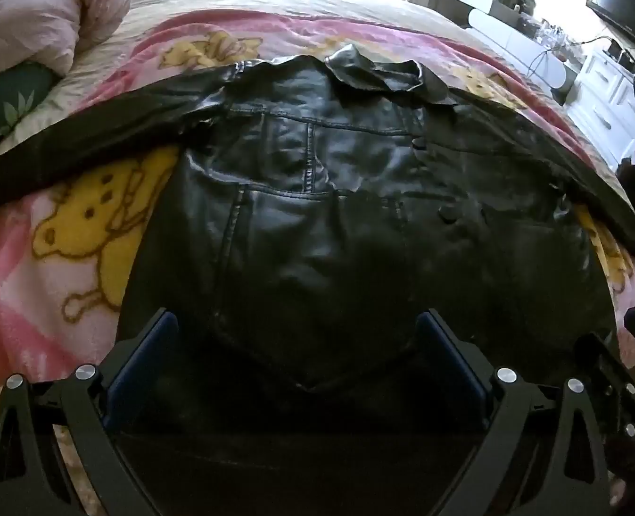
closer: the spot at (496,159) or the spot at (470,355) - The spot at (470,355).
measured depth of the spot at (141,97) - 268 mm.
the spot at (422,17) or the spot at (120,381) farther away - The spot at (422,17).
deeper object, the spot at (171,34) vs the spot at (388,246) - The spot at (171,34).
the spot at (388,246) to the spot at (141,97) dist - 329 mm.
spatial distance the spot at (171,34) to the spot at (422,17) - 1045 mm.
